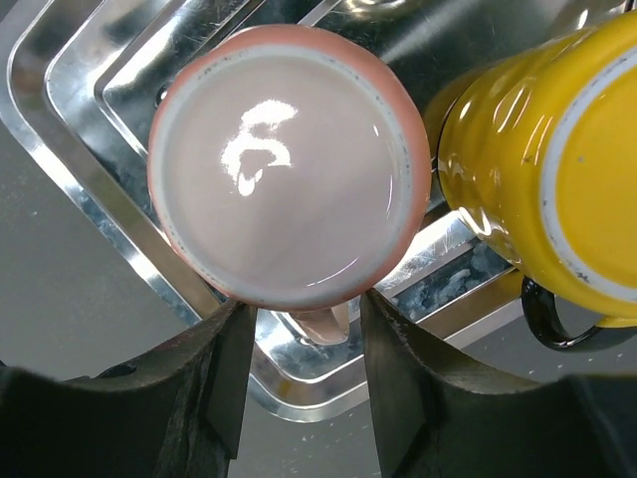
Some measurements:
Relative to my gripper, is the yellow mug near 538,146 on the left or the right? right
What's the lateral misalignment of the cream mug near 291,161 relative to the jaws (m)? left: 0.003
